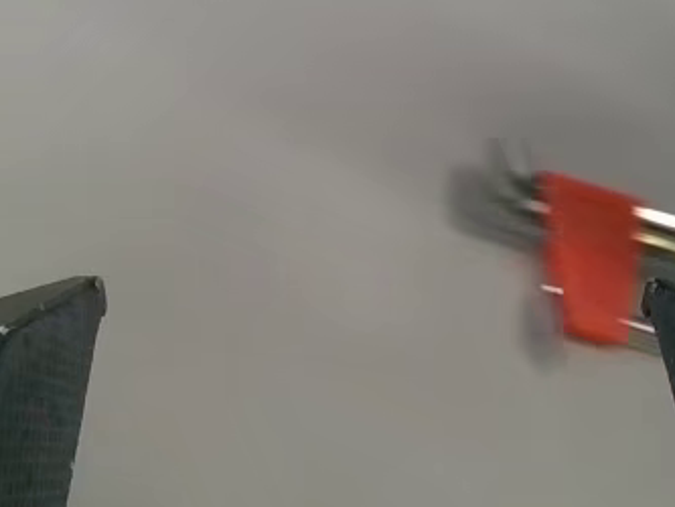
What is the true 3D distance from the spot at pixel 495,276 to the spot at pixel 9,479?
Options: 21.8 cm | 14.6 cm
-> 14.6 cm
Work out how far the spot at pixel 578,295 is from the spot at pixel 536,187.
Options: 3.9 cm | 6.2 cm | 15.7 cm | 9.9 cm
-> 3.9 cm
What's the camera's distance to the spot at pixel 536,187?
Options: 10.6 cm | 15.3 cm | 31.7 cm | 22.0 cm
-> 22.0 cm
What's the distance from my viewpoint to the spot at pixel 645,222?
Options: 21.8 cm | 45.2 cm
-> 21.8 cm
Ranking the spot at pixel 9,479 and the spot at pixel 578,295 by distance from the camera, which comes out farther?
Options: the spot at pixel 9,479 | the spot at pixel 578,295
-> the spot at pixel 578,295
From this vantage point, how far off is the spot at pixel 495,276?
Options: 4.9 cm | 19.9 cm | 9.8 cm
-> 19.9 cm
